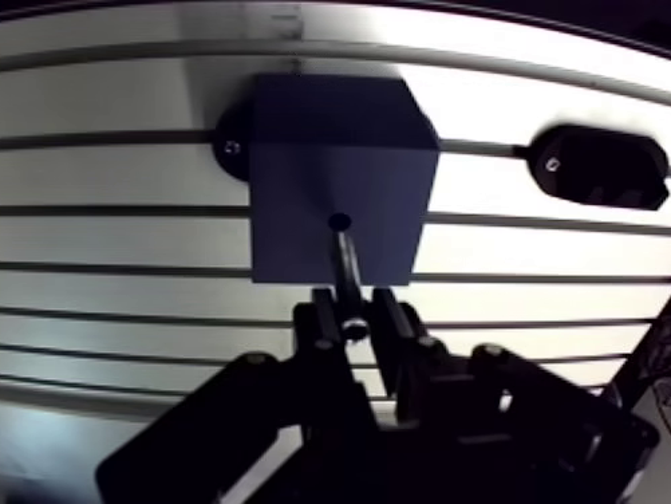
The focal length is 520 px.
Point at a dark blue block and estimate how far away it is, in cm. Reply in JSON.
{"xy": [343, 148], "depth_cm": 18.9}
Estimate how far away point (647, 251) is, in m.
0.302
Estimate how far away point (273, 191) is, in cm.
20.3
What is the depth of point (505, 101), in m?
0.239
